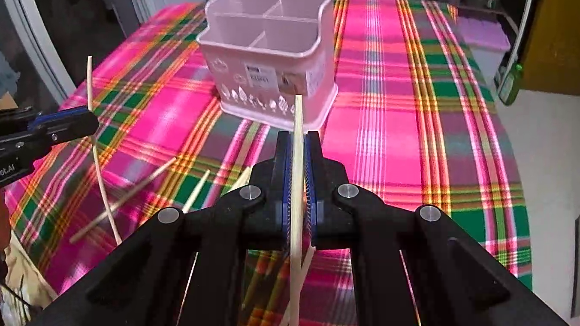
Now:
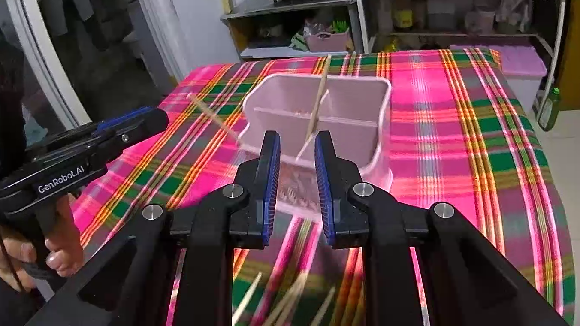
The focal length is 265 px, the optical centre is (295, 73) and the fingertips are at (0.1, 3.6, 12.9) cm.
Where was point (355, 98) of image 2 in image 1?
[301, 2]
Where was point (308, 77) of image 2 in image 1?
out of view
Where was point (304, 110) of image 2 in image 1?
[258, 12]
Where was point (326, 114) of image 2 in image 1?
[277, 14]
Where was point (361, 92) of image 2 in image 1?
out of view
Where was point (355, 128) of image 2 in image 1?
[299, 23]
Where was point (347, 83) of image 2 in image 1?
out of view
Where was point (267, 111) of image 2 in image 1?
[225, 15]
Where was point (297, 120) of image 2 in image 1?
[251, 20]
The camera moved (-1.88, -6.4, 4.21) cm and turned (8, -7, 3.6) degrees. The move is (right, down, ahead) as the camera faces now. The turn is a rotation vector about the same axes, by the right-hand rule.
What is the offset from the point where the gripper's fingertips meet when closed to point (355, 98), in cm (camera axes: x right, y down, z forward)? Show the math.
Same point in image 1: (301, 2)
Lens distortion: small
Without the rotation = (301, 2) rotated by (-8, 7, -3.6) degrees = (330, 39)
Shift in y = 39 − 98 = -59 px
Pixels from centre = 39 − 73 = -34 px
Depth = (focal length × move down − pixels from centre × move ahead) / shift = (265 × (-6.4) − (-34) × 4.21) / (-59) = (-1696 − (-143.14)) / (-59) = -1552.86 / (-59) = 26.3 cm
Right of the camera ≈ 6.1 cm
Down from the camera ≈ 2.6 cm
From the fingertips = (right, down, depth) − fingertips = (6.1, 2.6, 26.3) − (0.1, 3.6, 12.9) = (6.0, -1.0, 13.4) cm
Between the fingers? no
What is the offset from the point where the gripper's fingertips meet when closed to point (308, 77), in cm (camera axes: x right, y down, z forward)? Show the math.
Same point in image 1: out of view, so can't triangulate
Depth ≈ 29.6 cm
Right of the camera = (x − centre x) × depth / focal length = (308 − 295) × 29.6 / 265 = 1.5 cm
Down from the camera = (y − centre y) × depth / focal length = (77 − 73) × 29.6 / 265 = 0.4 cm
From the fingertips = (right, down, depth) − fingertips = (1.5, 0.4, 29.6) − (0.1, 3.6, 12.9) = (1.4, -3.2, 16.7) cm
Between the fingers? no
